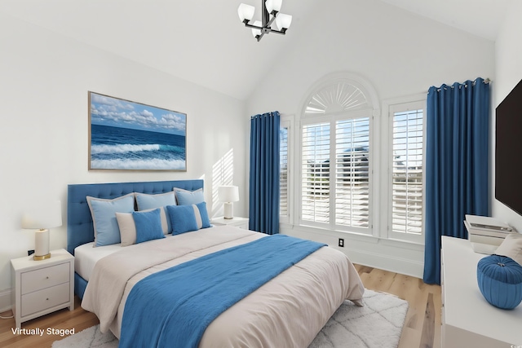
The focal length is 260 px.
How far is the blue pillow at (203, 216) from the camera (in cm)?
337.9
